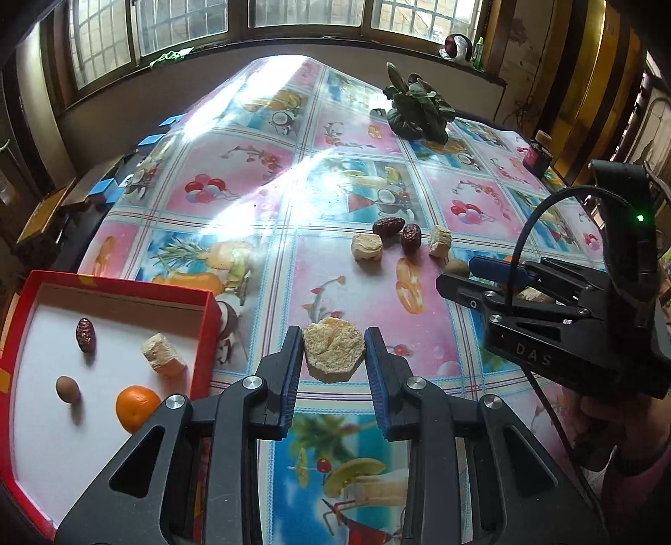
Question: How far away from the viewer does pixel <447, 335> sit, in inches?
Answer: Close to 7.2 inches.

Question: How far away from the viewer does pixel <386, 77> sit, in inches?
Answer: Close to 37.0 inches.

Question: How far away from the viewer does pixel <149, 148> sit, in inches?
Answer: Close to 10.9 inches.

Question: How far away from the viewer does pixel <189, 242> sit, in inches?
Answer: Close to 8.5 inches.

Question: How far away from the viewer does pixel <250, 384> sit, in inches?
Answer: Close to 3.0 inches.

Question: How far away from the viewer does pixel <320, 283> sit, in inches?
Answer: Close to 7.9 inches.

